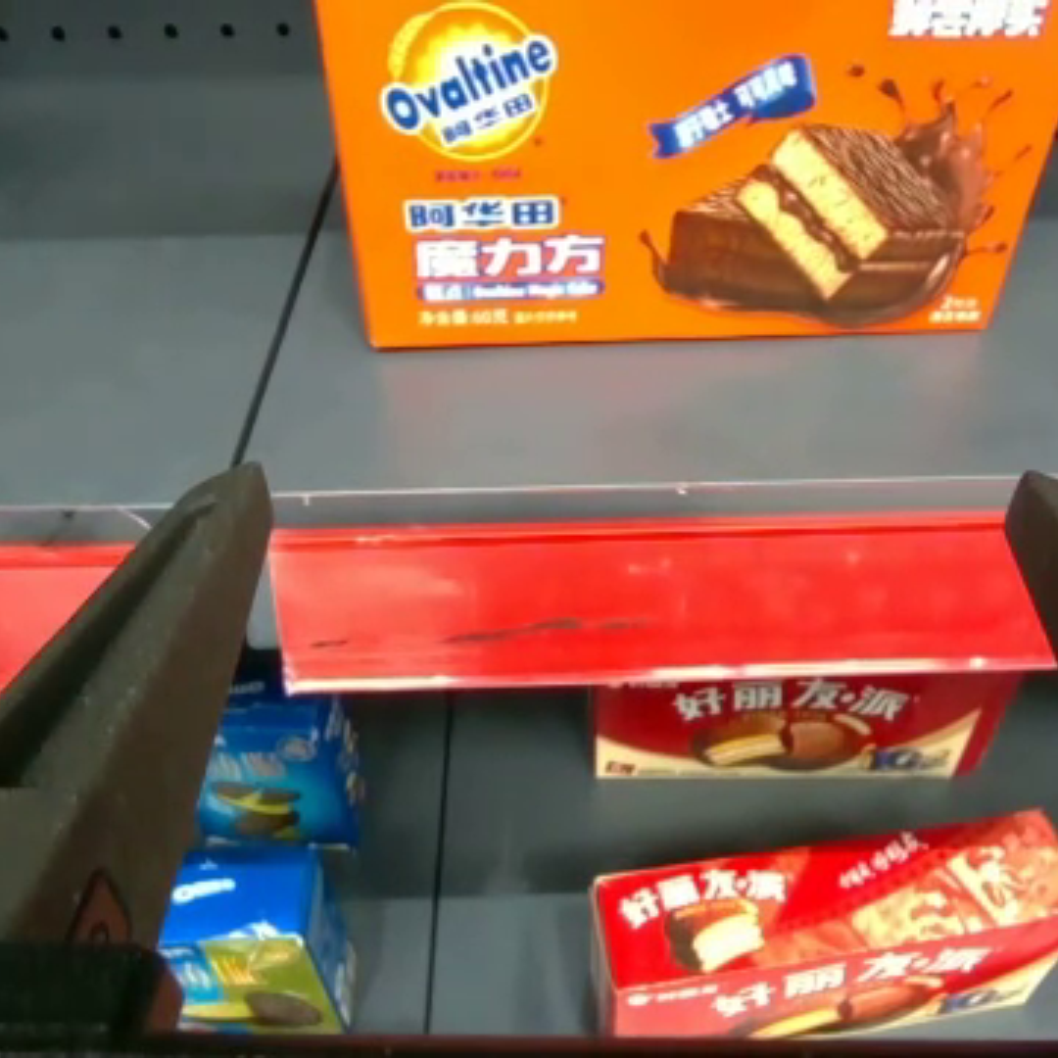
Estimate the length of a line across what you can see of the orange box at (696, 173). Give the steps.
Physical size ≈ 18.3 cm
Edge pixels: (345, 173), (1038, 173)
Apparent size = 1038 - 345 = 693 px
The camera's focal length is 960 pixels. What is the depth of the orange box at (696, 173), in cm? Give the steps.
Depth = focal length × physical size / apparent size = 960 × 18.3 / 693 = 25.4 cm
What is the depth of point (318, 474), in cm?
24.0
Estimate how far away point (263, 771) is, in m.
0.544
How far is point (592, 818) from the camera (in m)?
0.620
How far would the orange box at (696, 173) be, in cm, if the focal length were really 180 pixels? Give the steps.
Depth = focal length × physical size / apparent size = 180 × 18.3 / 693 = 4.8 cm
